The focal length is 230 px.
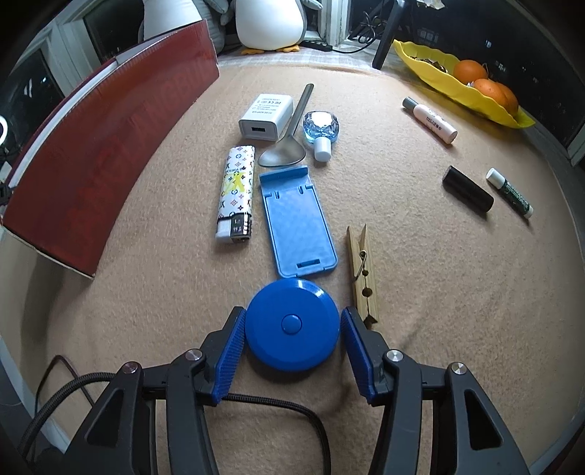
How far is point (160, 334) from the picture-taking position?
121mm

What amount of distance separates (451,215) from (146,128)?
0.276 metres

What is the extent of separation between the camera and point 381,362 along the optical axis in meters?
0.070

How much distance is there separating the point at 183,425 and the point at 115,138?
19.0 centimetres

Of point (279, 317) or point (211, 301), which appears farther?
point (211, 301)

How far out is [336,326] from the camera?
10.7 cm

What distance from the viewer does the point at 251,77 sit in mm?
234

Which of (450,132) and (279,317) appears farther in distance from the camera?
(450,132)

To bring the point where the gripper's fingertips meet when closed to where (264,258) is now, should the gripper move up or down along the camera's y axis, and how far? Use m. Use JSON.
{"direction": "up", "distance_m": 0.034}

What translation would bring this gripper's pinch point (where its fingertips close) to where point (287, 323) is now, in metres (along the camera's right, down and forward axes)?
(-0.004, -0.002, -0.023)

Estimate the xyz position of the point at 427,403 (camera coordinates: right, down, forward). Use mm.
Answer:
(84, 94, 100)

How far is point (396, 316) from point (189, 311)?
127 mm

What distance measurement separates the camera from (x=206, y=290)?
0.432 feet

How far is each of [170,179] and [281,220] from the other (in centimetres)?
11.0

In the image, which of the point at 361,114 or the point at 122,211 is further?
the point at 361,114

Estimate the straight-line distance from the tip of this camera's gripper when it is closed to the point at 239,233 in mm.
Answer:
60

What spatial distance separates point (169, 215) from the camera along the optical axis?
153mm

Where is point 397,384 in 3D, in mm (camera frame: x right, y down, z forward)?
(33, 42, 58)

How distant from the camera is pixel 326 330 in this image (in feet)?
0.345

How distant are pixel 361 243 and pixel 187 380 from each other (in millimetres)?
117

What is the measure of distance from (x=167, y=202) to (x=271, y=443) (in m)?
0.185

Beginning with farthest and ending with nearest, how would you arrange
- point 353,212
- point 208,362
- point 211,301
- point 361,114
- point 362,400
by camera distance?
point 361,114 > point 353,212 > point 211,301 > point 362,400 > point 208,362

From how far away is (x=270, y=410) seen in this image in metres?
0.105

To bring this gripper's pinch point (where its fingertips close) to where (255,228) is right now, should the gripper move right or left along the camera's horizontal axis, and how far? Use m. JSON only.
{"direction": "left", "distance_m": 0.026}

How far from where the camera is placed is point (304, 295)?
0.111 meters

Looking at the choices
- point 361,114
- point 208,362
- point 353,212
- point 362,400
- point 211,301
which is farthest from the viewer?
point 361,114

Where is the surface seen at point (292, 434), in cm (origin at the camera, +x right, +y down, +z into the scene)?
(-0.1, 10.4, 9.9)
